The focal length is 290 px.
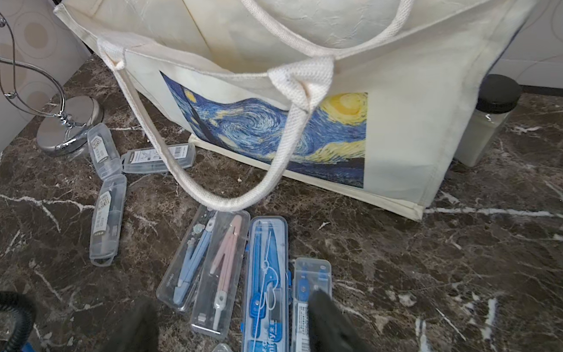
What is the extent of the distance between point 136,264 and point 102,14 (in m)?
0.304

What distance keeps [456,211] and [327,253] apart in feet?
0.514

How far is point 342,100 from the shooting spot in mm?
258

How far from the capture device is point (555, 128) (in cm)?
42.9

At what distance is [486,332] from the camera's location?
0.332m

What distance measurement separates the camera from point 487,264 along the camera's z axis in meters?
0.360

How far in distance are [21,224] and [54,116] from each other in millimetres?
205

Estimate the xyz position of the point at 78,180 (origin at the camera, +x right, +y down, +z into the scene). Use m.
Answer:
(-0.372, 0.009, 0.480)

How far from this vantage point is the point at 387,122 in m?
0.260

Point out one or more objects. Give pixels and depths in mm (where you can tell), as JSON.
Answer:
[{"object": "cream canvas bag", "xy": [425, 154], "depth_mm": 274}, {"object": "tabletop", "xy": [491, 290], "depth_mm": 348}, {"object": "wire stand", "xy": [69, 131]}]

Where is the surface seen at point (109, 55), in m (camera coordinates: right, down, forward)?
(-0.142, -0.093, 0.212)

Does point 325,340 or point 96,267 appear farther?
point 96,267

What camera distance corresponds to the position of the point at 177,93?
0.992 feet

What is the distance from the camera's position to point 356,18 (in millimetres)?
321

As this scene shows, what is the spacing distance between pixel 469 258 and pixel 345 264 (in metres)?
0.128

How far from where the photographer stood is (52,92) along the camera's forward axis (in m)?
0.672

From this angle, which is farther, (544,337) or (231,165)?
(231,165)

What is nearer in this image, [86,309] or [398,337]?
[398,337]
